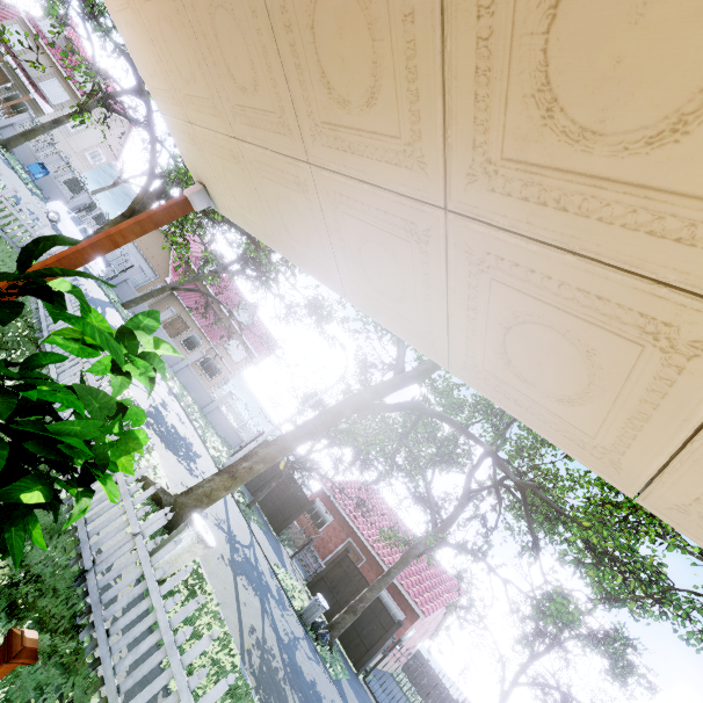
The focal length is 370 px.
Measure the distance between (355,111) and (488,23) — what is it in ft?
2.25

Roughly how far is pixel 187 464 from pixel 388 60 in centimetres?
1414

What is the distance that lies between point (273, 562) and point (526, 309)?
16934 millimetres

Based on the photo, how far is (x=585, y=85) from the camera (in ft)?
2.85

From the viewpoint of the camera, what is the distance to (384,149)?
1.53 metres

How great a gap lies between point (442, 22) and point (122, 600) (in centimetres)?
533

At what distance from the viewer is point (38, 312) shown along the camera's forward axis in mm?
8595

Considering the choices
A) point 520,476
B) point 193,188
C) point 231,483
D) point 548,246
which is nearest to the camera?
point 548,246

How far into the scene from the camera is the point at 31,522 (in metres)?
2.79

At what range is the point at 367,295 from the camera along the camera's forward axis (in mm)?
2444

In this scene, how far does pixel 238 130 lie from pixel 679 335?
2.74 m

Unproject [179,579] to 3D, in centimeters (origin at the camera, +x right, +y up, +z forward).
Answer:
(-186, -246, 395)

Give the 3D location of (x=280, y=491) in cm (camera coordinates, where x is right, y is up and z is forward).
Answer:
(-407, -798, 2101)

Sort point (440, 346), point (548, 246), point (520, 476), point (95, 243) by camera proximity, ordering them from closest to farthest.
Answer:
point (548, 246) < point (440, 346) < point (95, 243) < point (520, 476)

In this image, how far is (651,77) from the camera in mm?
773

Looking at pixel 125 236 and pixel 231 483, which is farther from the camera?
pixel 231 483

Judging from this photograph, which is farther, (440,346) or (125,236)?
(125,236)

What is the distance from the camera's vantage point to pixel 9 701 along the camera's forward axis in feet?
8.98

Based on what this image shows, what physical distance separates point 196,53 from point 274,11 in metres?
1.18

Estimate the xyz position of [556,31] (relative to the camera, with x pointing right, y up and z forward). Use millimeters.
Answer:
(465, 726, 857)

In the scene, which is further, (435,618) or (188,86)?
(435,618)

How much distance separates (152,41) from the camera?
9.61 feet

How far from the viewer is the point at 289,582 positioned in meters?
14.8
